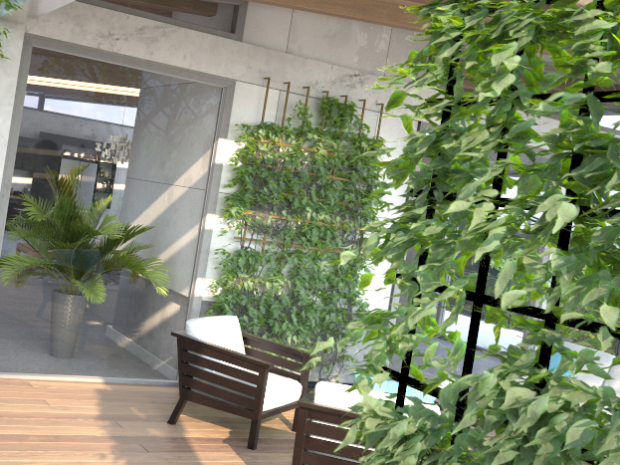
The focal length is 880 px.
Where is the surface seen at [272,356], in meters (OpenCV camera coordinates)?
(-0.29, 0.95, 6.79)

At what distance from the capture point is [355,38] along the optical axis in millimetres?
8056

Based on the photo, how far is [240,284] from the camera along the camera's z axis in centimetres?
756

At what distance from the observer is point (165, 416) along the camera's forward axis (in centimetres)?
644

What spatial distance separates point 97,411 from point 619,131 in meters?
6.55

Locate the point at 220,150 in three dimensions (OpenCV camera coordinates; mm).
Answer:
(-762, -694, 7456)

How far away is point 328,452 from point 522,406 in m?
3.29

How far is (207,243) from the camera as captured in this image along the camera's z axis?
24.6 ft

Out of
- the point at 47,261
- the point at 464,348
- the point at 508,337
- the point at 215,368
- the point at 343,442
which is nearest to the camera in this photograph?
the point at 464,348

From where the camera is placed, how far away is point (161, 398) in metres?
6.94

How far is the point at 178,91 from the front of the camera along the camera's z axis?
7.25m

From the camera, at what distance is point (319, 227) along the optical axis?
311 inches

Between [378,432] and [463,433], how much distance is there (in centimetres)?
24

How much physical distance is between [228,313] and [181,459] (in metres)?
2.07

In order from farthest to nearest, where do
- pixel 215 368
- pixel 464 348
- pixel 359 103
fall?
pixel 359 103, pixel 215 368, pixel 464 348

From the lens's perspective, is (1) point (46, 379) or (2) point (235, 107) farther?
(2) point (235, 107)

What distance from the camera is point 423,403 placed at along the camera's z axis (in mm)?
2048

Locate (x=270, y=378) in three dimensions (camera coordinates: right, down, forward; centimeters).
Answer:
(-29, 106, 641)

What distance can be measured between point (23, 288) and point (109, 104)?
161 cm

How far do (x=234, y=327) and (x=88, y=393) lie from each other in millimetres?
1236

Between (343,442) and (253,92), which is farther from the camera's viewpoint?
(253,92)

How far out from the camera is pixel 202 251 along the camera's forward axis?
24.5 ft

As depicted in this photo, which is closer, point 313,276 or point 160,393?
point 160,393
